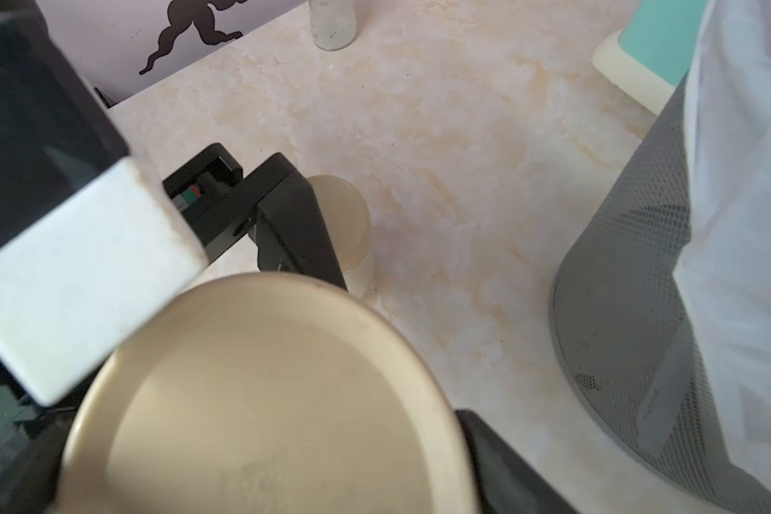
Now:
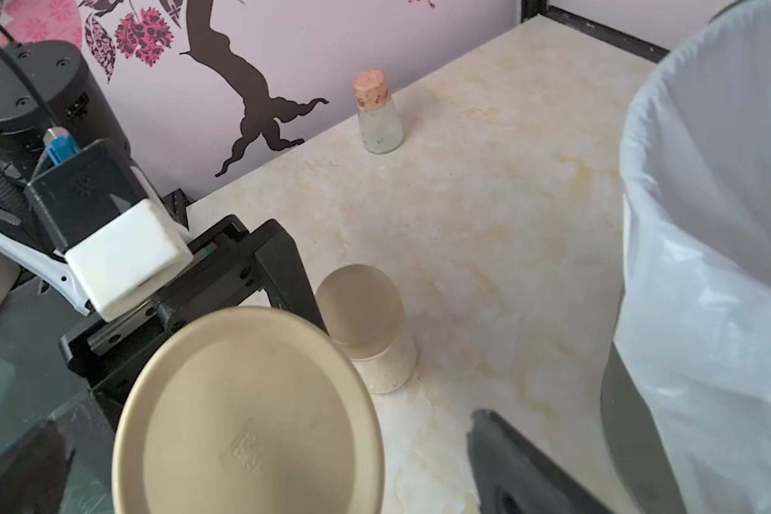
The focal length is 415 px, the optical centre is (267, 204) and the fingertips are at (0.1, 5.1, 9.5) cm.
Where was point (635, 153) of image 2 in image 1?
[754, 32]
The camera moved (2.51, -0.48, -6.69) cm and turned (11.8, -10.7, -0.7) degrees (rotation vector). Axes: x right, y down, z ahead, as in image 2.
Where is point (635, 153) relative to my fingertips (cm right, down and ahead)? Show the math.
Match in image 1: (754, 32)
Lens distortion: small
Corrected for the turn = (754, 32) rotated by (-11.8, 10.7, 0.7) degrees = (944, 99)
Shift in x = 944 - 635 = 309 px
Pixels from centre = 944 - 267 = 677 px
Depth = (focal length * move right - pixels from centre * move ahead) / shift = (415 * 2.51 - 677 * (-6.69)) / 309 = (1041.65 - (-4529.13)) / 309 = 5570.78 / 309 = 18.0 cm
Right of the camera ≈ 16.1 cm
Down from the camera ≈ -2.0 cm
From the fingertips = (right, down, depth) - fingertips = (16.1, -2.0, 18.0) - (0.1, 5.1, 9.5) = (16.0, -7.1, 8.5) cm
If I closed now, would that point be between the fingertips? no
